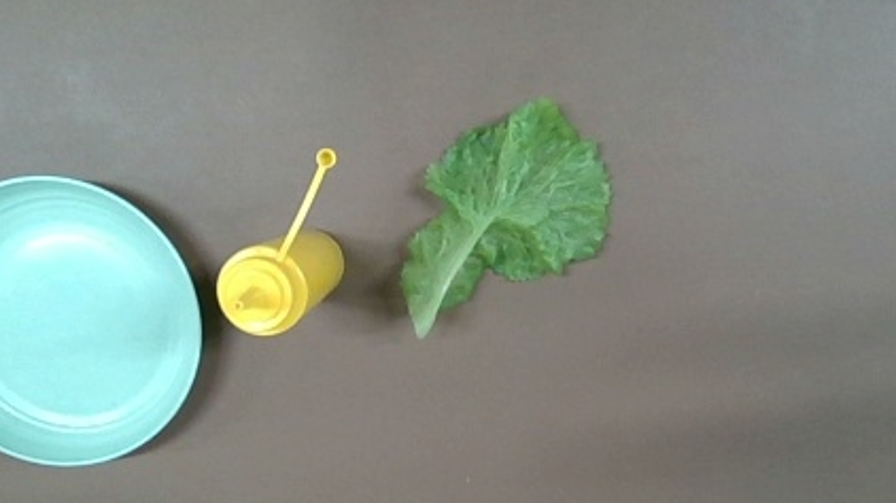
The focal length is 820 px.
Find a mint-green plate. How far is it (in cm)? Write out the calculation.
Location: (56, 330)
Edges: (54, 177), (54, 463)
Apparent size = 463 - 177 = 286 px
Real size ~ 19.6 cm
Depth = focal length * real size / apparent size = 820 * 19.6 / 286 = 56.2 cm
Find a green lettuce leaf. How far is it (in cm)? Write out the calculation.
Location: (523, 185)
Edges: (409, 250), (601, 161)
Apparent size = sqrt((601 - 409)**2 + (250 - 161)**2) = 212 px
Real size ~ 14.2 cm
Depth = focal length * real size / apparent size = 820 * 14.2 / 212 = 54.9 cm
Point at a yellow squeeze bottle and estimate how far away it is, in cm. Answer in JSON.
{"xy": [272, 281], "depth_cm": 41.8}
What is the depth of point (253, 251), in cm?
42.7
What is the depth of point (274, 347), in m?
0.58
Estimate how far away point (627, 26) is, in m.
0.54
